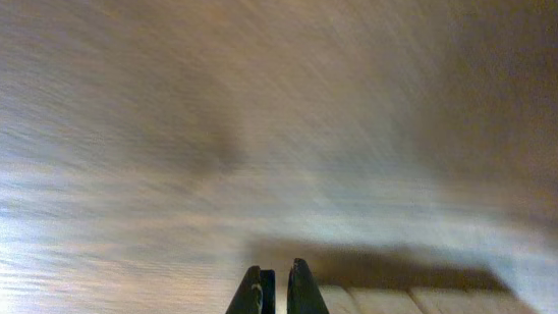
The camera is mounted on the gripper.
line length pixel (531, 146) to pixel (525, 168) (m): 0.01
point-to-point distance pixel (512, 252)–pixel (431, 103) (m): 0.09
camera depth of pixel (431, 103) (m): 0.13
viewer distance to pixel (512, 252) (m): 0.15
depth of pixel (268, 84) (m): 0.11
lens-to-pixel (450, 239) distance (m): 0.14
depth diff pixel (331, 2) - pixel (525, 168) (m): -0.03
